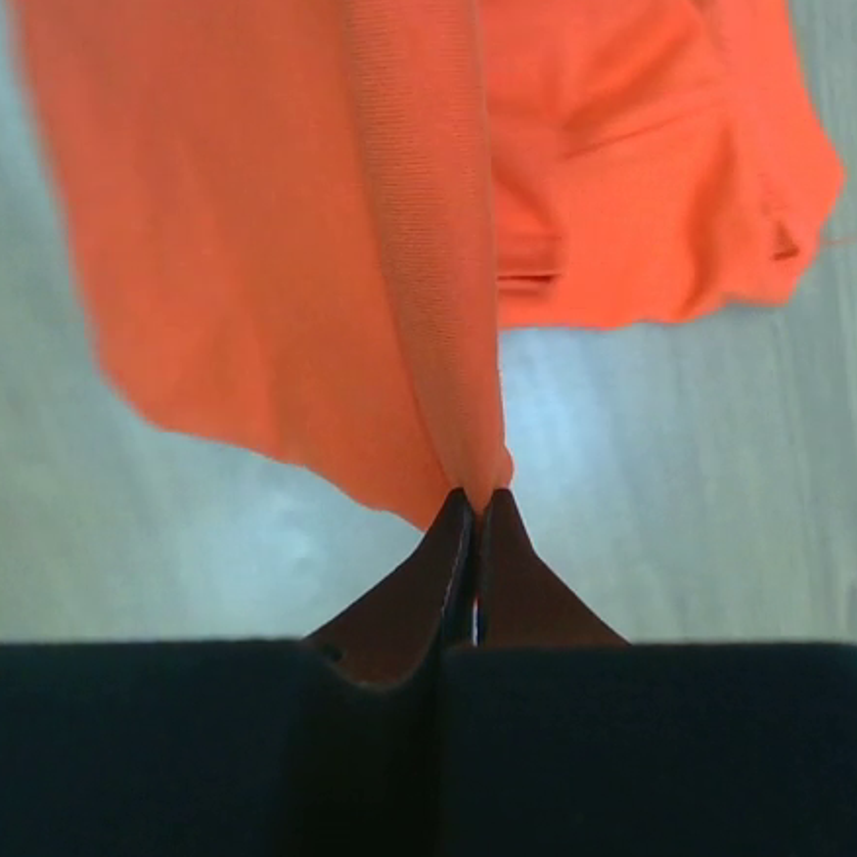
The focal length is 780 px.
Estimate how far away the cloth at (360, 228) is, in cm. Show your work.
Actual span ≈ 25.0 cm
Opposite edges: (67, 228), (818, 228)
Span in the image = 818 - 67 = 751 px
Distance from the camera = focal length × actual span / span in the image = 780 × 25.0 / 751 = 26.0 cm
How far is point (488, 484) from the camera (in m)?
0.147
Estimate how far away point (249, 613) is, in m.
0.288
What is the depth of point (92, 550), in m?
0.272
